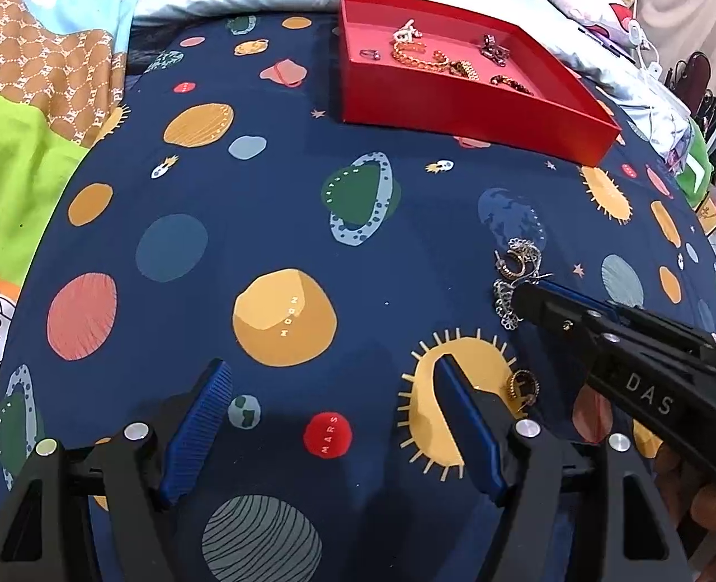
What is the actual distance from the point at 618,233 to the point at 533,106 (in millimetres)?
124

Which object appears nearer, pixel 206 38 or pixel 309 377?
pixel 309 377

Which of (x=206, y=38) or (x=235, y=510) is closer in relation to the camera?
(x=235, y=510)

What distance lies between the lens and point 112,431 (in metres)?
0.11

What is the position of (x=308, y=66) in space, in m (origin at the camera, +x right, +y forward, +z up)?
(-0.041, 0.257, 0.199)

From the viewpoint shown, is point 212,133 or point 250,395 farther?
point 212,133

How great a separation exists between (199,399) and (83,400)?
8.7 centimetres

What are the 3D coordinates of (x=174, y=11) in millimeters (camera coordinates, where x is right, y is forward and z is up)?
(-216, 269, 338)

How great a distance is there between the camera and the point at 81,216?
0.16m

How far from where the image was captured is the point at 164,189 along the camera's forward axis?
174mm

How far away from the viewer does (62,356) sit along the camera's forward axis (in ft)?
0.40

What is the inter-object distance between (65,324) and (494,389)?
216 millimetres

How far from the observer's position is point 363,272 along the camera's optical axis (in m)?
0.17

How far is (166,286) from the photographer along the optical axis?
0.486 feet

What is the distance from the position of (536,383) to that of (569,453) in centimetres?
9.1

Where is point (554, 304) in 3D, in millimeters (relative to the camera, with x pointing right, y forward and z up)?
(92, 142, -8)

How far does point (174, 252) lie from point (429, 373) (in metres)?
0.14

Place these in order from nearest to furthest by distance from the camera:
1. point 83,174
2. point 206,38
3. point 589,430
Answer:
point 589,430 → point 83,174 → point 206,38

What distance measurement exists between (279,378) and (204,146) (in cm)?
15.8

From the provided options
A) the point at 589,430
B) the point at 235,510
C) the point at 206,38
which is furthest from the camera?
the point at 206,38

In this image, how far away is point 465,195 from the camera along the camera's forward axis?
20.5 centimetres

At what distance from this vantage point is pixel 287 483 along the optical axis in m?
0.12

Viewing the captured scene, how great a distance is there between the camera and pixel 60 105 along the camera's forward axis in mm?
197
